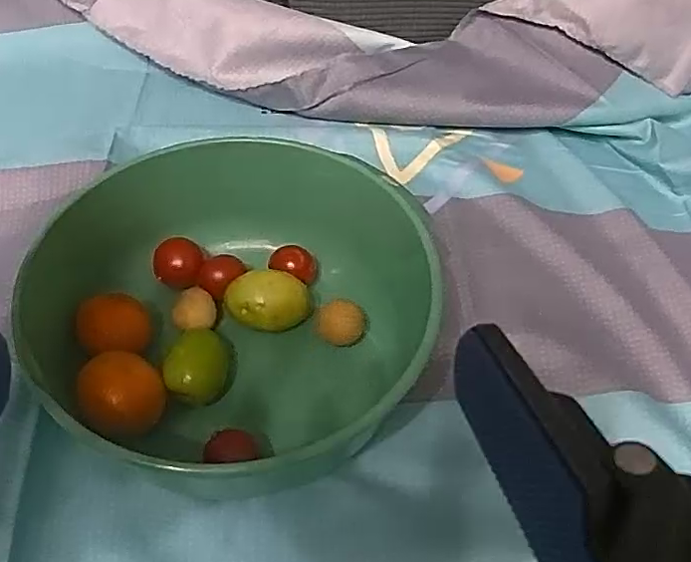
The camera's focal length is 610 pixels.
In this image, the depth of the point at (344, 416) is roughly 31.9 cm.
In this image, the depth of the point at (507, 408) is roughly 10.5 cm.
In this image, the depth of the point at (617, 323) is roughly 37.6 cm.
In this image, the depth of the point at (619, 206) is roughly 45.1 cm.
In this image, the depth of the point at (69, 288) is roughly 30.8 cm.
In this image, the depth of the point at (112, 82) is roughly 50.8 cm.
